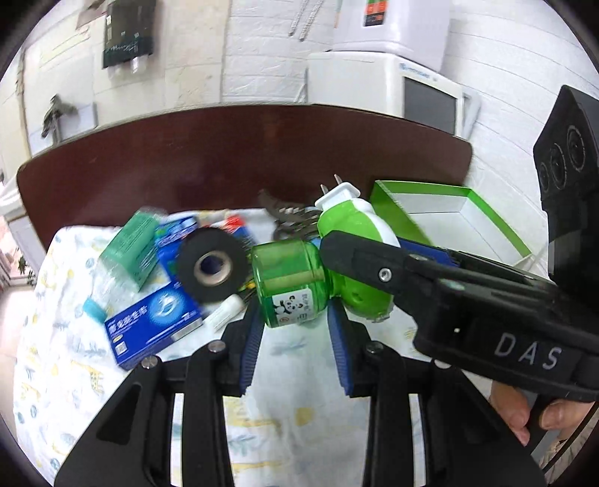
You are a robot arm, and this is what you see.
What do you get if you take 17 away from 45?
Taking 17 away from 45 leaves 28.
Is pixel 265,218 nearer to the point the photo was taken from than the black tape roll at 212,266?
No
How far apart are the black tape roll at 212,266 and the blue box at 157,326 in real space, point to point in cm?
7.9
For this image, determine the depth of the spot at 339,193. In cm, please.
12.5
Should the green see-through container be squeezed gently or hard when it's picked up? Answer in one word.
Gently
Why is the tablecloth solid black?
It isn't; it's white with a light pattern.
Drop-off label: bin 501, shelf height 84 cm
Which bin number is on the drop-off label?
The drop-off label says bin 501.
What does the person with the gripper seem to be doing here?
They seem to be using a hand-held gripper to handle a green item above a cluttered table.
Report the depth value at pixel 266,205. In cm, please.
26.0
